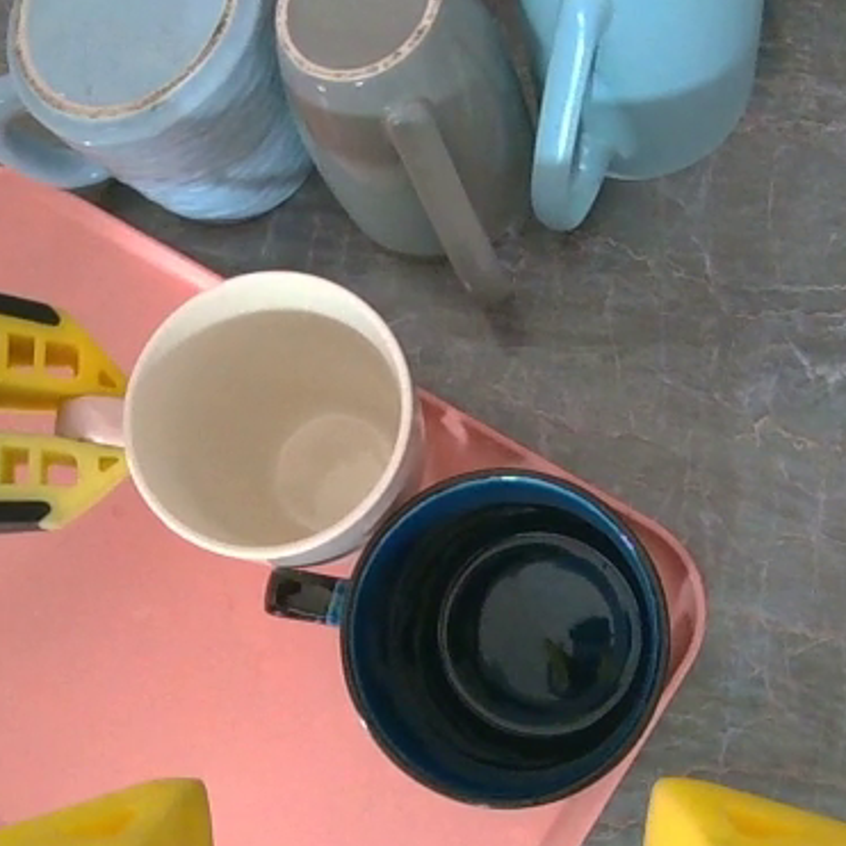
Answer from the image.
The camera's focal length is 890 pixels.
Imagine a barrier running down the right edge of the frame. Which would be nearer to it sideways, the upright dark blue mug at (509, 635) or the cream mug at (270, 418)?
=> the upright dark blue mug
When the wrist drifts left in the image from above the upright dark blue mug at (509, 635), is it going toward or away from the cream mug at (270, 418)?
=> toward
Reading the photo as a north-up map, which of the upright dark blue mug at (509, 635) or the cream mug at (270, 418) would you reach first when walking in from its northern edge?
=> the cream mug
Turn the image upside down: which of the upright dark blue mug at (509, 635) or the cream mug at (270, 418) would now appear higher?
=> the upright dark blue mug
